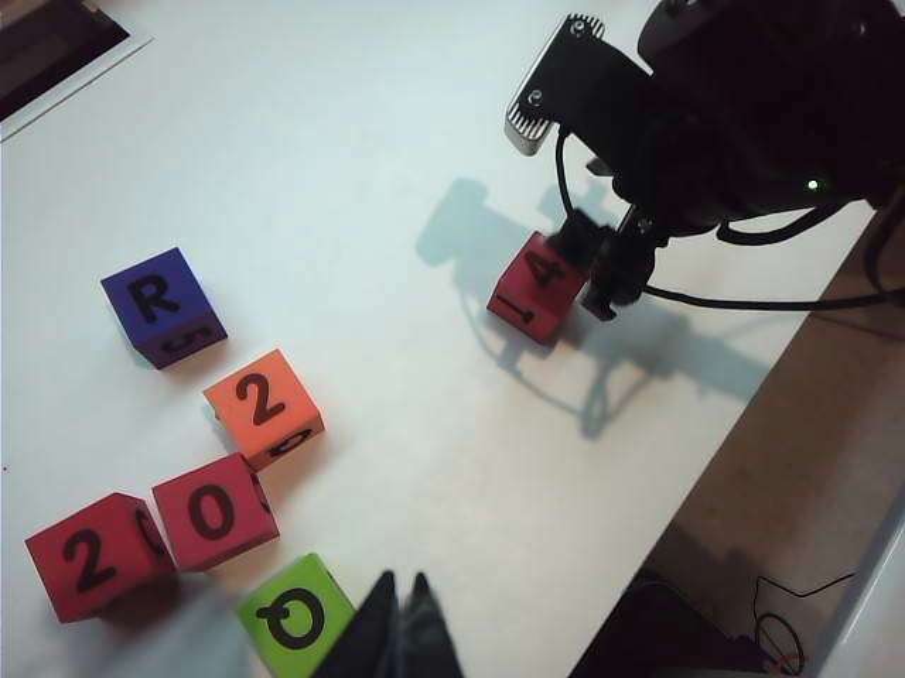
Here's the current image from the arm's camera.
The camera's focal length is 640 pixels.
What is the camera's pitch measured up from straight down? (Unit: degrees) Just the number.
20
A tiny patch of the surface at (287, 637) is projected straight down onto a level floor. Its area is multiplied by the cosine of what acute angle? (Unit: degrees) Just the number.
2
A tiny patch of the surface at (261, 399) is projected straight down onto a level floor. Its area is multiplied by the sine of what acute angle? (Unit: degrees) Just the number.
89
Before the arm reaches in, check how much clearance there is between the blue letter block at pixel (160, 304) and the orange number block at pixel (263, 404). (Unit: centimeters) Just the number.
4.0
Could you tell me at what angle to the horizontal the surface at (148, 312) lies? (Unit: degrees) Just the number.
1
